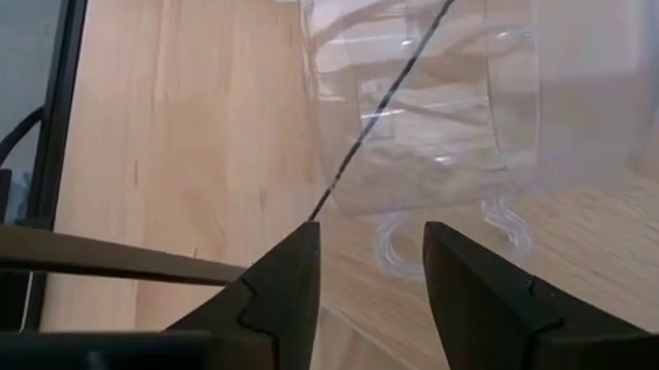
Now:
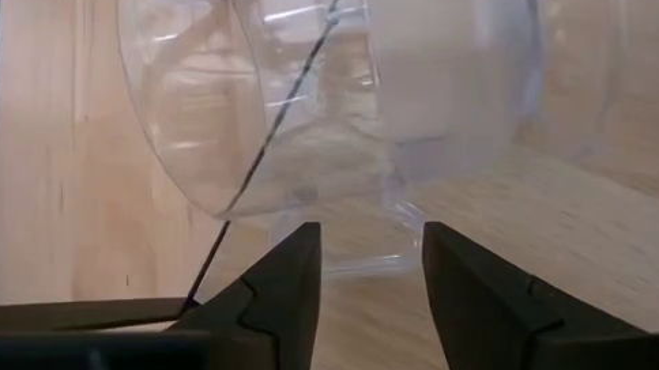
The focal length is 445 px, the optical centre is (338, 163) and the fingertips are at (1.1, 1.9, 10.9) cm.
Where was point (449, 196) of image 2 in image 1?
[543, 204]
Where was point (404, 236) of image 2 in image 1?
[503, 241]
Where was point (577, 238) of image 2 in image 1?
out of view
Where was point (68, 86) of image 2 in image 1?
[151, 64]
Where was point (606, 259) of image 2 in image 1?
out of view
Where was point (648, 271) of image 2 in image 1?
out of view
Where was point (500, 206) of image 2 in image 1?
[589, 216]
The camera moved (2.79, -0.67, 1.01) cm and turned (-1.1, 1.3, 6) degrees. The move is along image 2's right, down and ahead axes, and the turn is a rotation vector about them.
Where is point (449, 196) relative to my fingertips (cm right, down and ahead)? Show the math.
In image 1: (543, 204)
Lens distortion: small
With the camera's turn undone = (543, 204) rotated by (1.1, -1.3, -6) degrees = (533, 174)
Disparity in x = 533 - 449 = 84 px
Pixels from centre = 533 - 338 = 195 px
Depth = (focal length × move right - pixels from centre × move ahead) / disparity = (445 × 2.79 - 195 × 1.01) / 84 = (1241.55 - 196.95) / 84 = 1044.6 / 84 = 12.4 cm
Right of the camera = (x - centre x) × depth / focal length = (449 - 338) × 12.4 / 445 = 3.1 cm
Down from the camera = (y - centre y) × depth / focal length = (196 - 163) × 12.4 / 445 = 0.9 cm
From the fingertips = (right, down, depth) - fingertips = (3.1, 0.9, 12.4) - (1.1, 1.9, 10.9) = (2.0, -1.0, 1.5) cm
Between the fingers? no
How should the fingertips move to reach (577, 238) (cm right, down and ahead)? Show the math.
In image 1: out of view, so can't triangulate
Depth by eye ≈ 11.8 cm
Right of the camera = (x - centre x) × depth / focal length = (577 - 338) × 11.8 / 445 = 6.3 cm
Down from the camera = (y - centre y) × depth / focal length = (238 - 163) × 11.8 / 445 = 2.0 cm
From the fingertips = (right, down, depth) - fingertips = (6.3, 2.0, 11.8) - (1.1, 1.9, 10.9) = (5.2, 0.1, 0.9) cm
Between the fingers? no
